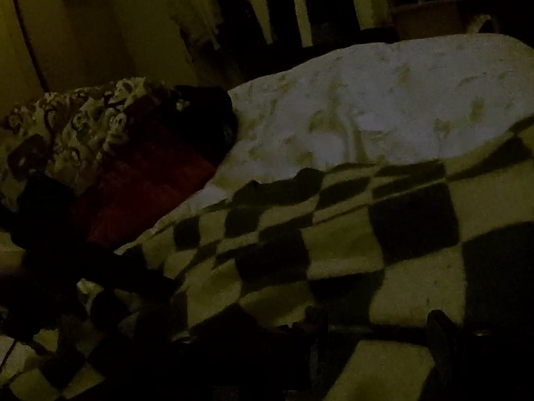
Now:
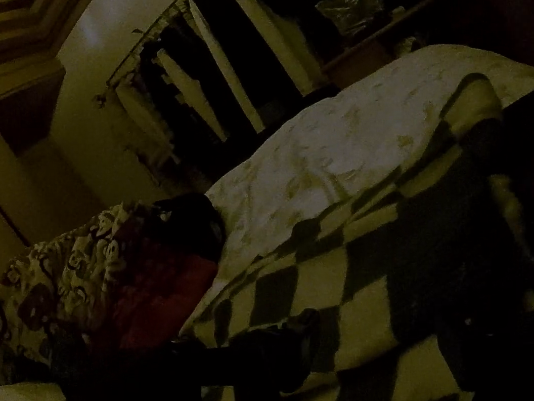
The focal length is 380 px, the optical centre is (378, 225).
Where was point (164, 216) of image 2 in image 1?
[180, 105]
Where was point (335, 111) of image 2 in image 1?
[386, 61]
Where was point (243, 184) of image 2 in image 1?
[271, 95]
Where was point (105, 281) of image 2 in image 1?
[102, 150]
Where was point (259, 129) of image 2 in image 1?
[306, 44]
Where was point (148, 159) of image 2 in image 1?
[190, 36]
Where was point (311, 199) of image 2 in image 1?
[329, 144]
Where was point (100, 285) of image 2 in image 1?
[96, 153]
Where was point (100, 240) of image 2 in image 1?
[111, 108]
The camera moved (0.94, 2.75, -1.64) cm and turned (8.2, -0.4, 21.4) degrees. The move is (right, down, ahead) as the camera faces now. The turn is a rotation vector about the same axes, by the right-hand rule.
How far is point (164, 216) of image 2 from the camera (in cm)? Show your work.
Match in image 1: (180, 105)
Lens distortion: too large to triangulate
Depth by eye ≈ 63.2 cm
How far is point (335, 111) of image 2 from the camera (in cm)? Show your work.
Match in image 1: (386, 61)
Lens distortion: too large to triangulate
Depth by eye ≈ 79.6 cm
